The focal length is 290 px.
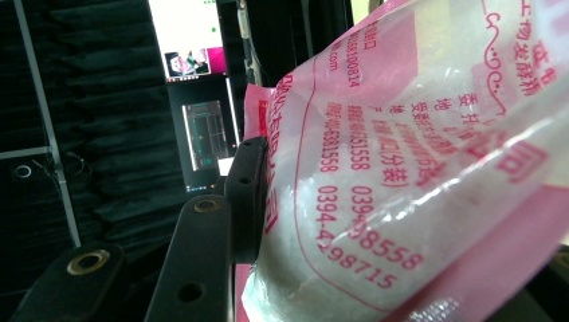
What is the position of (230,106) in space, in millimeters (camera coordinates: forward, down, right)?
(2123, -398, -396)

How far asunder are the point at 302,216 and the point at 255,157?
0.127ft

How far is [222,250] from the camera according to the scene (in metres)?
0.06

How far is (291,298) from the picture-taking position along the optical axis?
7.2 cm

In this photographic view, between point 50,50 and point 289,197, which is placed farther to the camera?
point 50,50

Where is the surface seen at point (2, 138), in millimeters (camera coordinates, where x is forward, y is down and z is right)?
(2481, -192, -2421)

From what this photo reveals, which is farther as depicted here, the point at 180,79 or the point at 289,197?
the point at 180,79

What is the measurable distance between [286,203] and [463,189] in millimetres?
42

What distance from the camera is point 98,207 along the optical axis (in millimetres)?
2597

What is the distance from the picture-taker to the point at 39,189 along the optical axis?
2561 mm

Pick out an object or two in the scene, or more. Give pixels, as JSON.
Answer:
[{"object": "film", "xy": [375, 201]}]

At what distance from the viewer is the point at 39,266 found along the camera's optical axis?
8.718 ft

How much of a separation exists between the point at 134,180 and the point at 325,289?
2.84 m

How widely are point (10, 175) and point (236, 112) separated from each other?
2133mm

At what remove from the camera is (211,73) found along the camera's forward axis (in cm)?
212.2

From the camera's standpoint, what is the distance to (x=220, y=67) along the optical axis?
6.959ft

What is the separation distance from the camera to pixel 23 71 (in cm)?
242.3

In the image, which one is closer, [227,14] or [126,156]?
[227,14]
